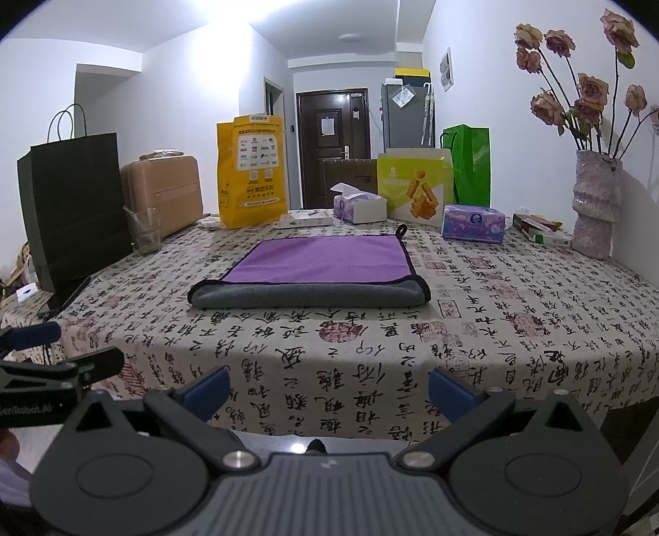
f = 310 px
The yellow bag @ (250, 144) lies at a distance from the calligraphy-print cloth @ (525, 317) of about 72.7 cm.
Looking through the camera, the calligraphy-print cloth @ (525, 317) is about 30.9 cm away.
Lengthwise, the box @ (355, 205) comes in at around 15.3 cm.
